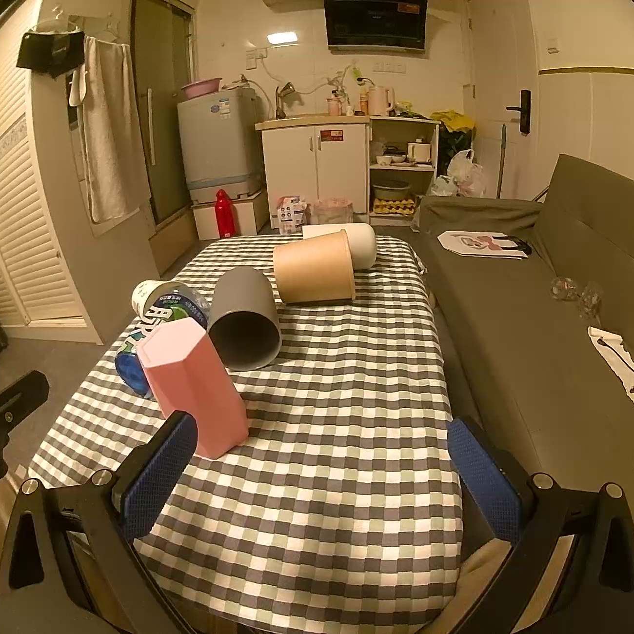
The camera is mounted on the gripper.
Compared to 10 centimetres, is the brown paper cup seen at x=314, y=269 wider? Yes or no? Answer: No.
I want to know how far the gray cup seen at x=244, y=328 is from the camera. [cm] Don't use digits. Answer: Thirty-two centimetres.
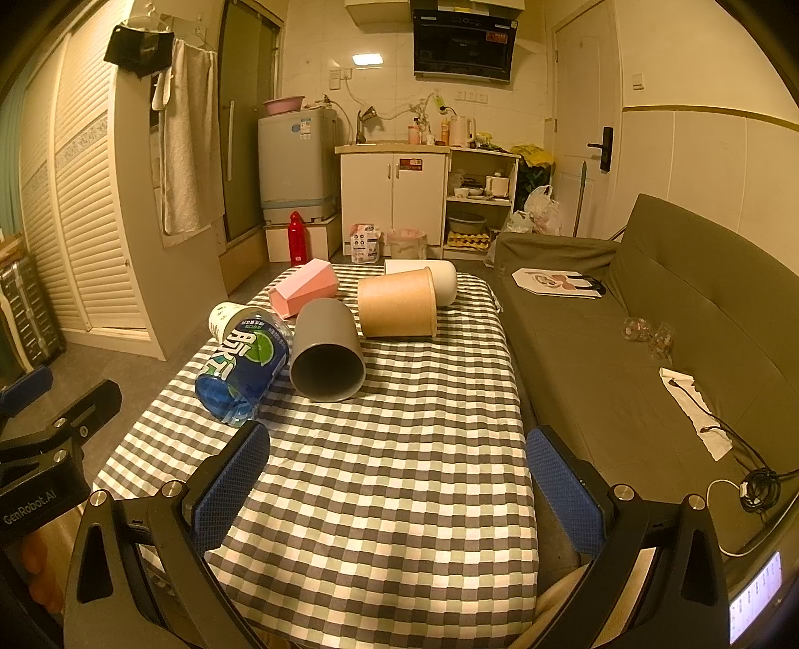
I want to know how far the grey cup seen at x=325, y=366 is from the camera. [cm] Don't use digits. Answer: Thirty-two centimetres.
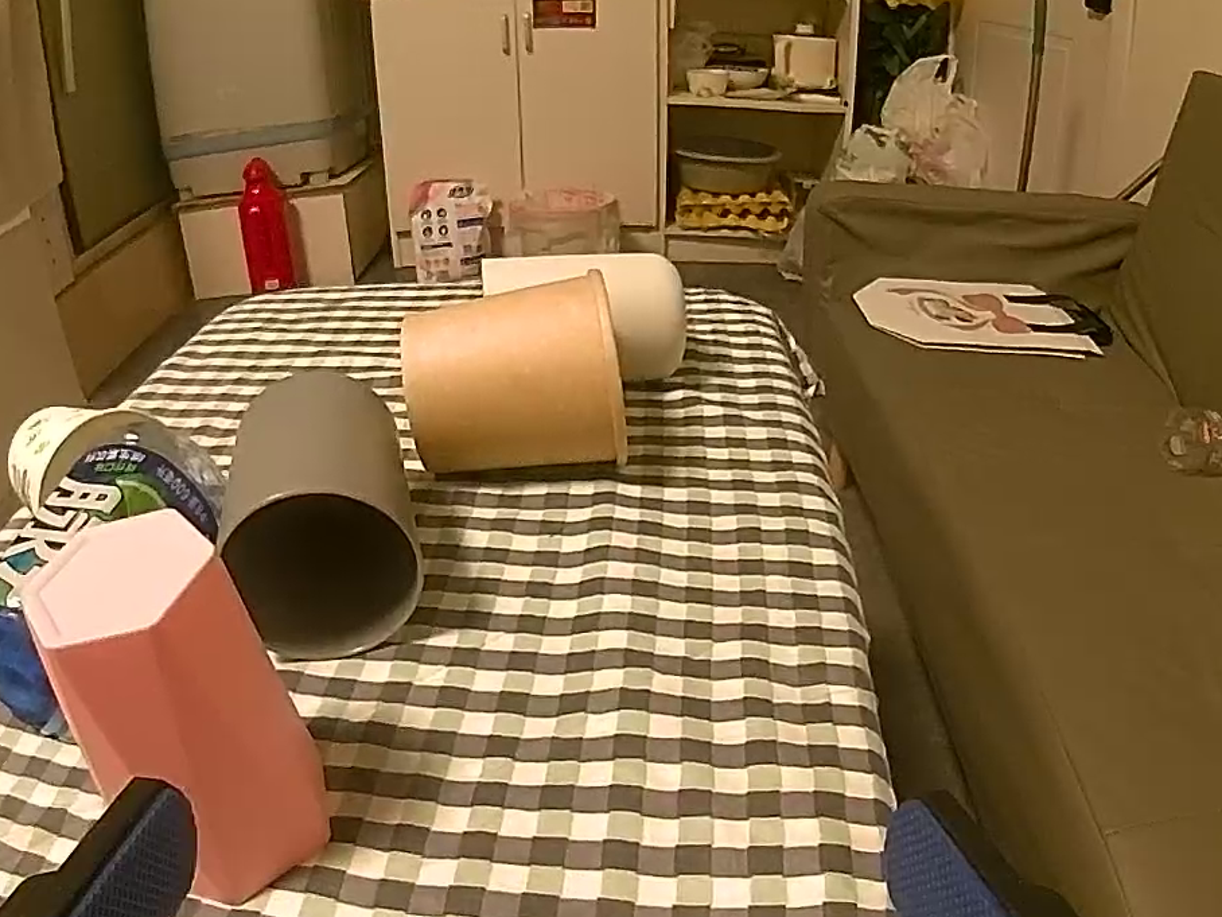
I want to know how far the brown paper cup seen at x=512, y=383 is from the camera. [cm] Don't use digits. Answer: Thirty-three centimetres.
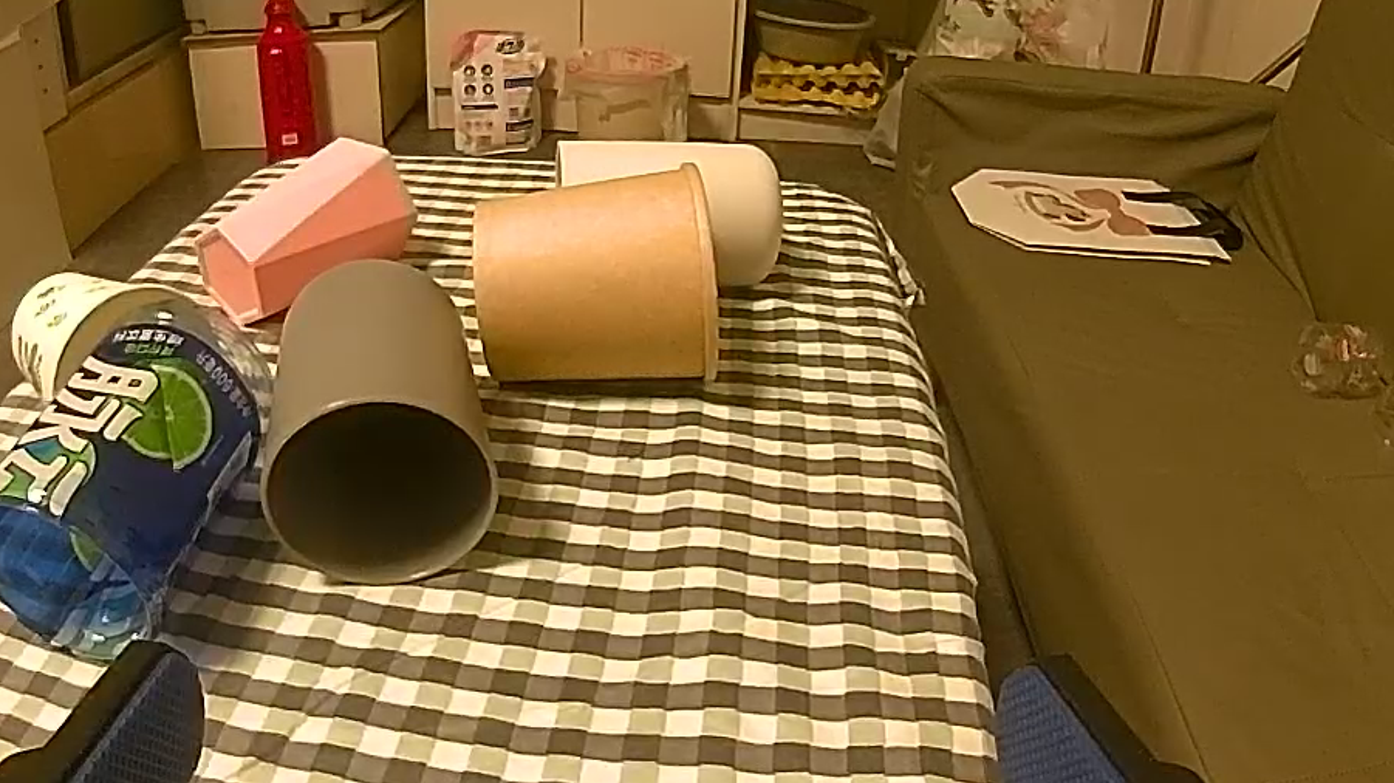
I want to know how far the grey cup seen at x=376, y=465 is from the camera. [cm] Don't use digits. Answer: Thirty-three centimetres.
